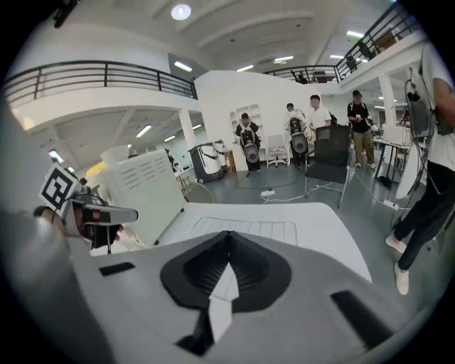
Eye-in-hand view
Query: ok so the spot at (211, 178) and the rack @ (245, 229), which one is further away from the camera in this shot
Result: the spot at (211, 178)
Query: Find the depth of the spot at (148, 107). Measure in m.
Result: 2.026m
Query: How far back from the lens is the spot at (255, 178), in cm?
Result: 257.9cm
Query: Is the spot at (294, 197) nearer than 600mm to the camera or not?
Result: no
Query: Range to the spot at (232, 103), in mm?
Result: 3103mm
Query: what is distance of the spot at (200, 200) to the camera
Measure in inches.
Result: 89.5in
